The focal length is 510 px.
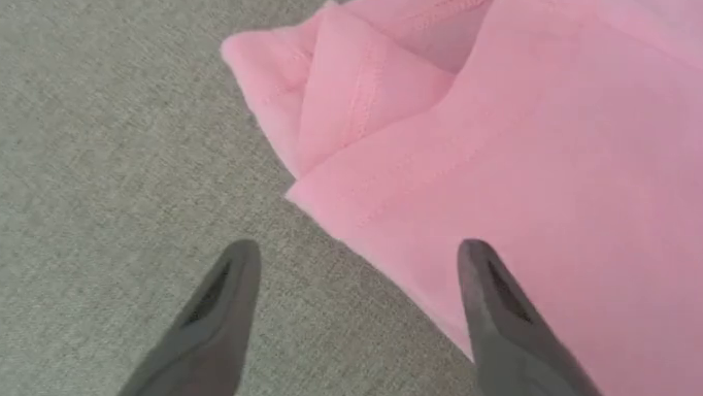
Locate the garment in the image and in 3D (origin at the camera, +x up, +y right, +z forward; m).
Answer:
(648,186), at (0.003, 0.080, 0.132)

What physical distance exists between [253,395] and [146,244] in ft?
0.20

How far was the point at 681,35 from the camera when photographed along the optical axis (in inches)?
5.30

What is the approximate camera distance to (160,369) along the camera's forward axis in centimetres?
7.2

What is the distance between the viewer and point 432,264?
0.457 feet

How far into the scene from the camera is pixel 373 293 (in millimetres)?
152

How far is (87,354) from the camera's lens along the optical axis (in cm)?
16.7

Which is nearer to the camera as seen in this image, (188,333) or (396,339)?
(188,333)

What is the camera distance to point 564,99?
0.14 metres

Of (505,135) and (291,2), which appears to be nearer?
(505,135)

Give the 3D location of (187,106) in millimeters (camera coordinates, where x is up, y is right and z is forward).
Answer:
(31, -57, 177)

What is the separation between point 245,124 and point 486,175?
0.08m

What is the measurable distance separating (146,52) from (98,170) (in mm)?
46

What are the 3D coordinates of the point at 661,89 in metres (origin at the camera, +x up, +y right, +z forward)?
(0.030, 0.085, 0.133)

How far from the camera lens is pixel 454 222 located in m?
0.14

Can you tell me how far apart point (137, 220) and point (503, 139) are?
12.0 centimetres

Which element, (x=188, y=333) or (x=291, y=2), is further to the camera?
(x=291, y=2)

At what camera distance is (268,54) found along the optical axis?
0.16m
